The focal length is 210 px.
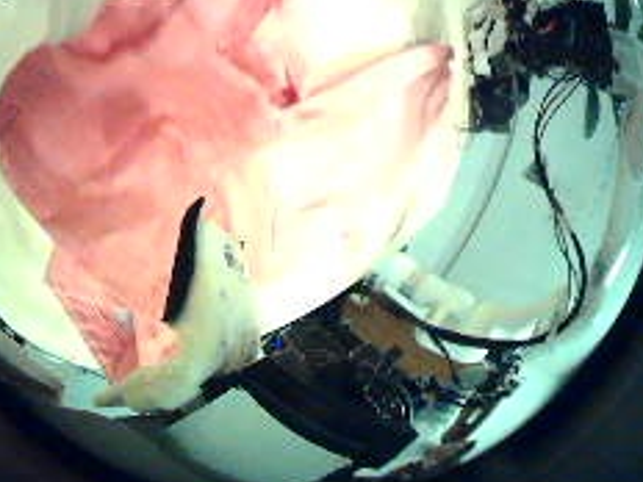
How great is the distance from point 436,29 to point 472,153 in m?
0.983

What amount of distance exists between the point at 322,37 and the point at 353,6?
5.3cm

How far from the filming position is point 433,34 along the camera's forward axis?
0.202m

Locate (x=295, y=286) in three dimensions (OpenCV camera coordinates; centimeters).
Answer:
(-4.0, 7.6, 36.8)

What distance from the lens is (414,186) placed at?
1.471 feet

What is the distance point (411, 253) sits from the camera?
1.693 meters

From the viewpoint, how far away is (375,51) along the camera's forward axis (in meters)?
0.157

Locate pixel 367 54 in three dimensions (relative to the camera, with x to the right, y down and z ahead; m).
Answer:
(0.057, -0.178, 0.153)

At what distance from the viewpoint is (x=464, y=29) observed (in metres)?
0.260

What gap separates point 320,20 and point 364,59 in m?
0.071

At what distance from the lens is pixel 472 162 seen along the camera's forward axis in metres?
0.993

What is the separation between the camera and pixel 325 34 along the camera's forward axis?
11.4 cm

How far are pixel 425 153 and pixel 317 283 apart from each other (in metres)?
0.325

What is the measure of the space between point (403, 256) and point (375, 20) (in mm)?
598

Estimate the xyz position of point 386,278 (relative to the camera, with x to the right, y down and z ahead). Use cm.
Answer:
(18.3, 11.7, 64.9)

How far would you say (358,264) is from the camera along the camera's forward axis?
49.3cm

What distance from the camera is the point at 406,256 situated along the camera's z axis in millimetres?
643

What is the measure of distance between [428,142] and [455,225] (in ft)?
3.664
